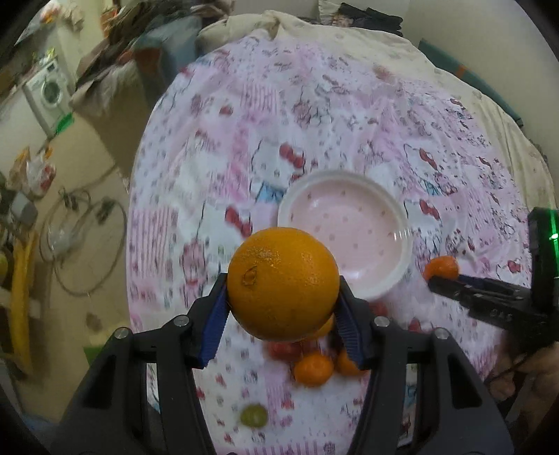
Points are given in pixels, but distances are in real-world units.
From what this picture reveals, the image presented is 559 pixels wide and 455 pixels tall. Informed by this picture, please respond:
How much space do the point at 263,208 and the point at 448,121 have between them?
2.274 feet

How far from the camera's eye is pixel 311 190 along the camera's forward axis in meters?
0.316

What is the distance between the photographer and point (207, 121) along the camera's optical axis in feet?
1.126

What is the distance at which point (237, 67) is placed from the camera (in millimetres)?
416

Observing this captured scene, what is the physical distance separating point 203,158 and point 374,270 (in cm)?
29.7

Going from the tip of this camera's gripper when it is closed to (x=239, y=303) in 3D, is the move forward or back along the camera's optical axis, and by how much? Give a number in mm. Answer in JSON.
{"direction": "back", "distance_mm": 35}

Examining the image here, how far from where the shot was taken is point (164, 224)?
27.6cm

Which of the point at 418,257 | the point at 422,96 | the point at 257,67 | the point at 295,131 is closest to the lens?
the point at 418,257

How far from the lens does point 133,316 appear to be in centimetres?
24.0

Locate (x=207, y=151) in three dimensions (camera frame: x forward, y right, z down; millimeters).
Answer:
(310, -116, -115)

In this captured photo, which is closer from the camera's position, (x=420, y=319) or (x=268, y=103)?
(x=420, y=319)

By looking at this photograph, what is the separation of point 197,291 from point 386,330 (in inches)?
8.29

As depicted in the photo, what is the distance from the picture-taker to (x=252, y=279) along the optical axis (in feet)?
0.307

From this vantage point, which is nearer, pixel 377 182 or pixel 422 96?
pixel 377 182

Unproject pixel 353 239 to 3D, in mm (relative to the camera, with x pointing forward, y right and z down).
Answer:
(300, 106, 20)

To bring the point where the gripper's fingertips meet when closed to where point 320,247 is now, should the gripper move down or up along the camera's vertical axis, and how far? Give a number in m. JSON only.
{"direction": "up", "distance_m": 0.024}

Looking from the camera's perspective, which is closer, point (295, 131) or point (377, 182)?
point (377, 182)

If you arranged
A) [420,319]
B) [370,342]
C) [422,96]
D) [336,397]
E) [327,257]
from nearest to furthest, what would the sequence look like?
[370,342] < [327,257] < [336,397] < [420,319] < [422,96]

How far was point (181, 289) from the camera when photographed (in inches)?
8.95

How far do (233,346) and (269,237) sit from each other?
0.167m

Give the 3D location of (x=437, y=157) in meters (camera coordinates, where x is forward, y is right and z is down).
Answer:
(0.392, 0.369, -0.159)

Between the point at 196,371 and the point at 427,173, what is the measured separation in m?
0.522

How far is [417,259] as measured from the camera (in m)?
0.275

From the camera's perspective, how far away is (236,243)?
0.832ft

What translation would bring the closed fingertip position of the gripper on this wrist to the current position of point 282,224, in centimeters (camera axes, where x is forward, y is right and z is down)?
(14.6, 0.2, -3.6)

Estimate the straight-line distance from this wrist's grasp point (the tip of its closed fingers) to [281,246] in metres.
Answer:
0.039

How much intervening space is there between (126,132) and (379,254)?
0.821 meters
